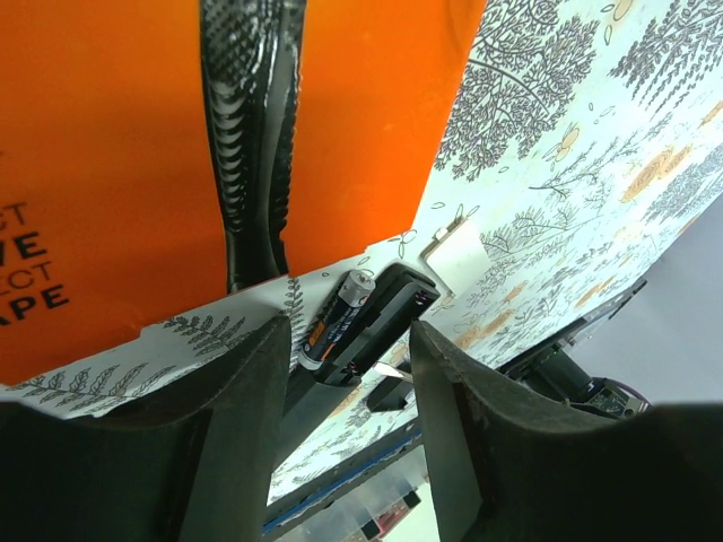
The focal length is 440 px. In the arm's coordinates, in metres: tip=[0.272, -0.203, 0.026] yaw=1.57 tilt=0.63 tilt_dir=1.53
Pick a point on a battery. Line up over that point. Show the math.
Battery: pixel (337, 315)
Spot straight below the gripper: (336, 314)
Error right in the picture: about 0.001 m
Error up in the picture: about -0.002 m
Picture right, in the arm's axes = (cos(yaw), sin(yaw)) = (cos(1.57), sin(1.57)) = (0.001, 1.000)
Picture up, in the arm's axes = (-sin(yaw), cos(yaw)) = (-1.000, 0.001)
Move = error right * picture right + error up * picture up = 0.001 * (0.001, 1.000) + (-0.002) * (-1.000, 0.001) = (0.002, 0.001) m
Target = tip + move = (0.272, -0.203) + (0.002, 0.001) = (0.274, -0.202) m
Length of the move = sqrt(0.002^2 + 0.001^2) = 0.002 m
Lined up to begin with (within 0.02 m)? 0.002 < 0.02, so yes
